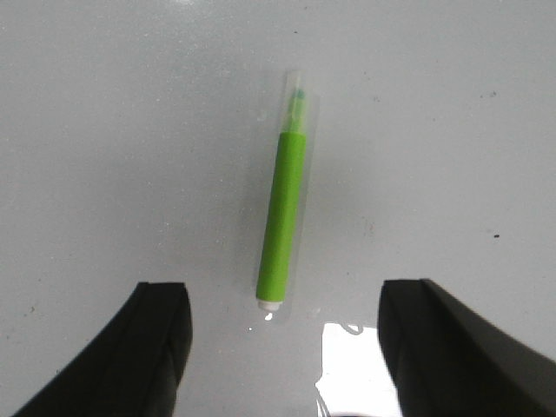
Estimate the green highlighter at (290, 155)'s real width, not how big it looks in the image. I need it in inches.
About 0.6 inches
